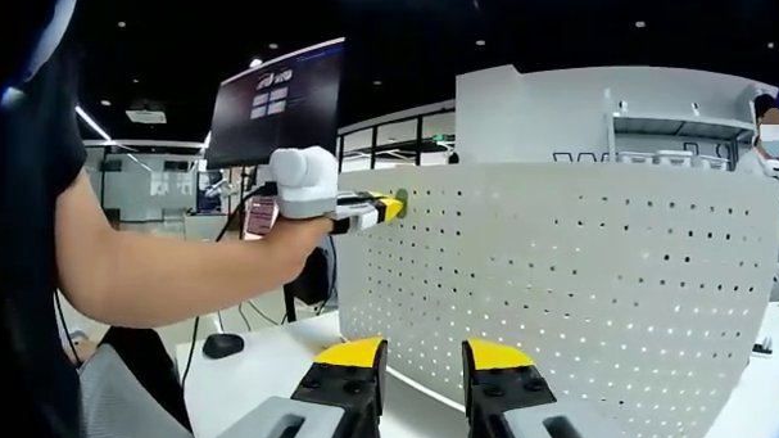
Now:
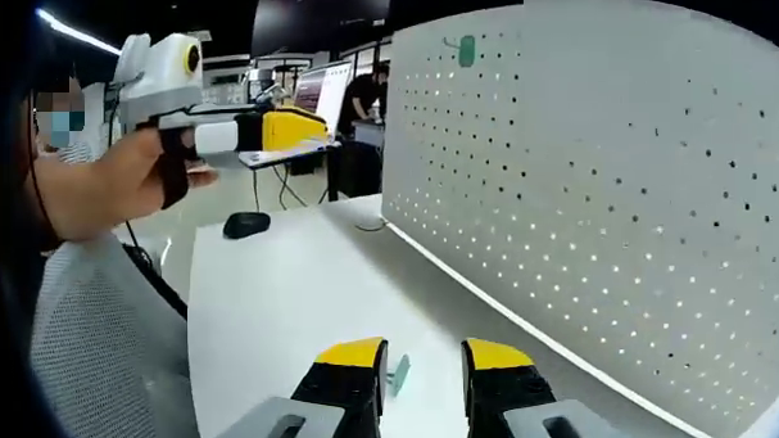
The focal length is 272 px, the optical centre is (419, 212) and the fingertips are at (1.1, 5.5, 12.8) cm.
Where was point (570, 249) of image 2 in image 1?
[520, 329]
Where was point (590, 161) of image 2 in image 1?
[527, 257]
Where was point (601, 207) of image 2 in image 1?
[540, 291]
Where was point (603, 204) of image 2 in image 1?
[542, 289]
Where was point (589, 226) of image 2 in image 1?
[532, 311]
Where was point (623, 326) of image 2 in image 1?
[580, 378]
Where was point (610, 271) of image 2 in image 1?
[557, 339]
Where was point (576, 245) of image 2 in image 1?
[525, 325]
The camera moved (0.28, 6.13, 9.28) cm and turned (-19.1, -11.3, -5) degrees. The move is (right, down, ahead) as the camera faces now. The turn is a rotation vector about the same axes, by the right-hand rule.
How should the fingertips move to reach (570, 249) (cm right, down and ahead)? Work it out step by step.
In image 1: (520, 329)
Lens distortion: too large to triangulate
Estimated depth ≈ 24.1 cm
Right of the camera ≈ 15.1 cm
Down from the camera ≈ 3.7 cm
Offset = (right, down, depth) - fingertips = (15.1, 3.7, 24.1) - (1.1, 5.5, 12.8) = (14.0, -1.8, 11.3) cm
Would the fingertips close on that exact spot? no
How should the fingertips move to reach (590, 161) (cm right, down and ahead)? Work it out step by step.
In image 1: (527, 257)
Lens distortion: too large to triangulate
Estimated depth ≈ 20.9 cm
Right of the camera ≈ 15.6 cm
Down from the camera ≈ -4.7 cm
Offset = (right, down, depth) - fingertips = (15.6, -4.7, 20.9) - (1.1, 5.5, 12.8) = (14.5, -10.2, 8.1) cm
Would the fingertips close on that exact spot? no
